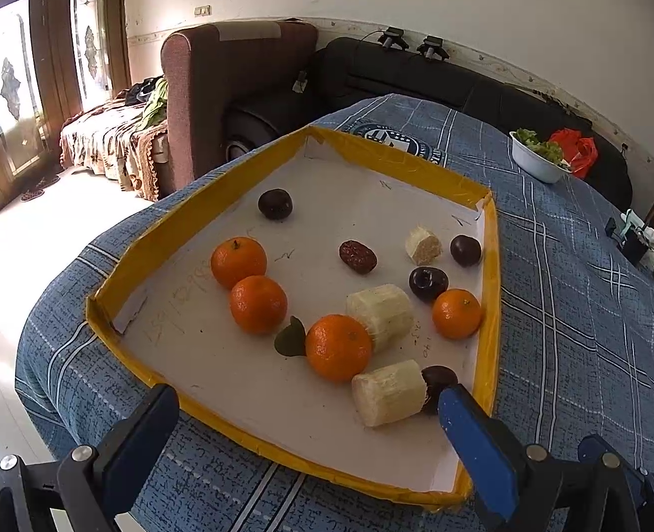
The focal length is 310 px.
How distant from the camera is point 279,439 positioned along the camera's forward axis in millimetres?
141

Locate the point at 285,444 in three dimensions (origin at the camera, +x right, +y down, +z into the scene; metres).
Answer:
(-0.021, 0.092, 0.139)

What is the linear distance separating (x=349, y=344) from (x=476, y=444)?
90 mm

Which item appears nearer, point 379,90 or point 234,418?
point 234,418

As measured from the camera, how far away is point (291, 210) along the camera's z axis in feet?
0.88

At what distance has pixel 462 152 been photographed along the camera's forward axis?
0.48 m

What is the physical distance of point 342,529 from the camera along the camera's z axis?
4.19 inches

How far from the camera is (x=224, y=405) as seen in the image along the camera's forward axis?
0.15 m

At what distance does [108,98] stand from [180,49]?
215.7cm

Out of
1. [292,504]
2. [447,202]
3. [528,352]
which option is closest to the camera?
[292,504]

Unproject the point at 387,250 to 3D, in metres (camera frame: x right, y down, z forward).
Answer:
(0.052, -0.014, 0.262)

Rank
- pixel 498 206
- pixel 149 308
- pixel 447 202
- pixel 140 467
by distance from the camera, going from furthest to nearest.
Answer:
pixel 498 206, pixel 447 202, pixel 149 308, pixel 140 467

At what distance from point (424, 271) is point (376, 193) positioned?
0.14m

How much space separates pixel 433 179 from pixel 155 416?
0.34 meters

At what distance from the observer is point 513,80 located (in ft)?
4.04

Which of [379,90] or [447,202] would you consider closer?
[447,202]

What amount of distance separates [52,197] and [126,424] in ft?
8.19

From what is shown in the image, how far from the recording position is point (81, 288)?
0.18 m

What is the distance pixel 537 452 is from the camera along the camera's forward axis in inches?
2.33

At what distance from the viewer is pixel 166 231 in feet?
0.65

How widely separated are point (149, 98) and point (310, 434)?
85.25 inches

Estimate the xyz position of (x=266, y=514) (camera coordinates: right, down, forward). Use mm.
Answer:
(-27, 115, 108)

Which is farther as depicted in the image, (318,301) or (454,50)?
(454,50)
